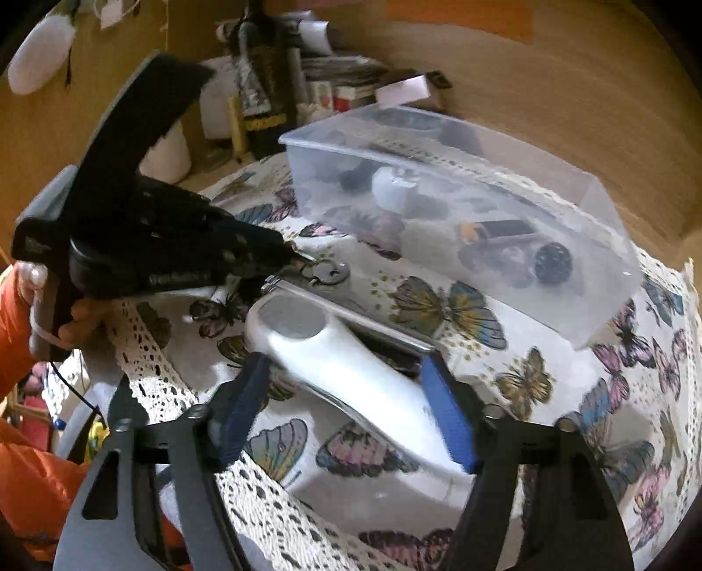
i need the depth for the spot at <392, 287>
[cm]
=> 17.5 centimetres
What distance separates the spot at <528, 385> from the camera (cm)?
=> 12.5 centimetres
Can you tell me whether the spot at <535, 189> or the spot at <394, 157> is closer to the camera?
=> the spot at <394, 157>
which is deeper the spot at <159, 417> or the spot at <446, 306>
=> the spot at <446, 306>
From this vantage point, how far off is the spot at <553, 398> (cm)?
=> 11.8 centimetres
